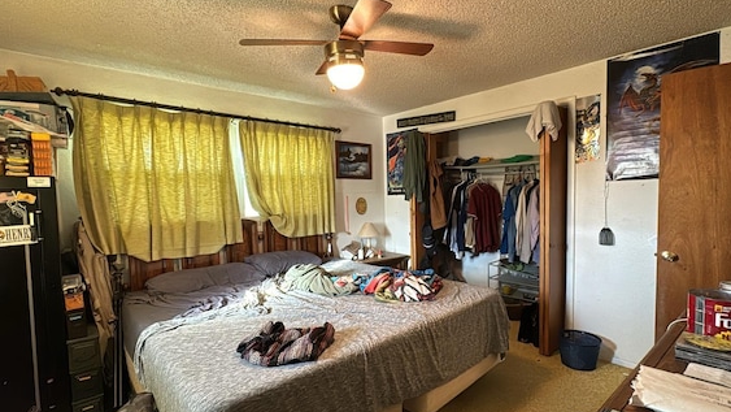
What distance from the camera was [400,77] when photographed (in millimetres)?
3106

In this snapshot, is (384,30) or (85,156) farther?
(85,156)

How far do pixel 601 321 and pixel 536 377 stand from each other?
0.80 meters

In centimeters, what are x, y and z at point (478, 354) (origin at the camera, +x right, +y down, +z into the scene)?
(73, 96, 226)

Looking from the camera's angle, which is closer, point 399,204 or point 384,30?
point 384,30

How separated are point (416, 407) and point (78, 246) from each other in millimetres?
2498

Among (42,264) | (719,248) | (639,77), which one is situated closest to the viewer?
(719,248)

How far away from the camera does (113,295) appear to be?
2.70 m

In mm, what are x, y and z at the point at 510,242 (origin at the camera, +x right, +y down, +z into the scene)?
(1485, 374, 3596)

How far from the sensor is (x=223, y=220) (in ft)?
10.8

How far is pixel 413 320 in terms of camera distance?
200cm

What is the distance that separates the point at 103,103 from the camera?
2725mm

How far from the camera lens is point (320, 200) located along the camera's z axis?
13.0 feet

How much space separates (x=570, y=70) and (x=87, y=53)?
3.67 metres

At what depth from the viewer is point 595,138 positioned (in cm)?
289

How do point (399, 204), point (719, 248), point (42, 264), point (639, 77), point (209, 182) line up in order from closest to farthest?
point (719, 248)
point (42, 264)
point (639, 77)
point (209, 182)
point (399, 204)

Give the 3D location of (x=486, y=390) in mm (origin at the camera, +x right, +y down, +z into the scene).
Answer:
(867, 1324, 2504)

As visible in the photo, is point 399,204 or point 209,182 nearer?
point 209,182

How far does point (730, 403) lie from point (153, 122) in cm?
348

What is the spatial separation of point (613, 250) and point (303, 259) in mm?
2733

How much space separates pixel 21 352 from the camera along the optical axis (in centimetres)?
207

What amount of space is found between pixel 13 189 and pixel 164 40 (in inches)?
47.8

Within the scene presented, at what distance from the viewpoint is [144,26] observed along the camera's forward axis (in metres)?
2.16
